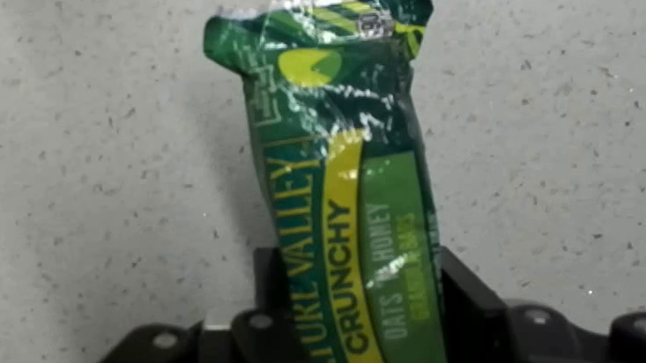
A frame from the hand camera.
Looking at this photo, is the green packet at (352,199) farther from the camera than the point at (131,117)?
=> nope
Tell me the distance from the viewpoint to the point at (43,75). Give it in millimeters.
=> Around 239 millimeters.
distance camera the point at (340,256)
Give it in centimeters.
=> Depth: 14.4 centimeters.
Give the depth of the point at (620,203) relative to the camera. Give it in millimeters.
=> It's roughly 238 millimeters from the lens.
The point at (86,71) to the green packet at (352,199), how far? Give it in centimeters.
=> 14.3 centimeters or so.
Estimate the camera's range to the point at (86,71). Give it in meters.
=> Its depth is about 0.239 meters.
